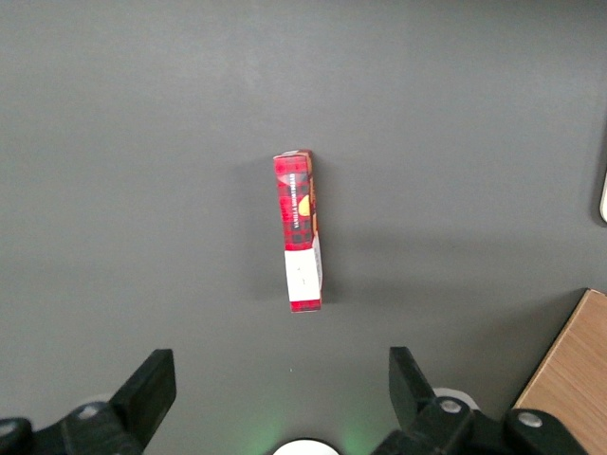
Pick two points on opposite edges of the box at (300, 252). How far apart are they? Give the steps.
Real size ≈ 21.4 cm
Edge pixels: (292, 151), (306, 311)
Size in pixels = sqrt((306 - 292)^2 + (311 - 151)^2) = 161 px
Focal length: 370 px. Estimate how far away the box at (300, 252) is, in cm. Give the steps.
Depth = focal length * real size / size in pixels = 370 * 21.4 / 161 = 49.2 cm
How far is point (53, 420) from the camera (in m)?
0.688
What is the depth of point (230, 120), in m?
0.540
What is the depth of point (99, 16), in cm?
51.4
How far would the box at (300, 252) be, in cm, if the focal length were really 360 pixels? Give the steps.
Depth = focal length * real size / size in pixels = 360 * 21.4 / 161 = 47.9 cm
